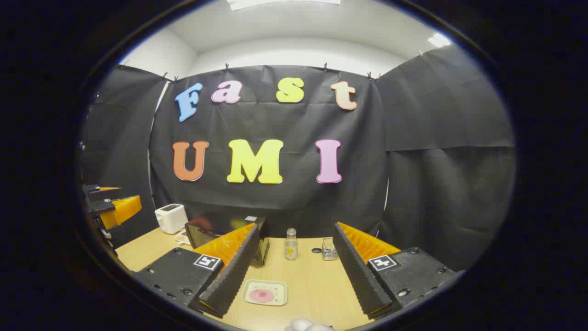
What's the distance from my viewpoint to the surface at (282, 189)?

33.2 inches

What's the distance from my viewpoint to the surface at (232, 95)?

32.6 inches

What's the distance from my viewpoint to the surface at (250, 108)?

33.7 inches

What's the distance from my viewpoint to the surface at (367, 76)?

35.0 inches

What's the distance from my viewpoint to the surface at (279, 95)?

34.2 inches

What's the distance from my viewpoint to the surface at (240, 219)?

24.1 inches

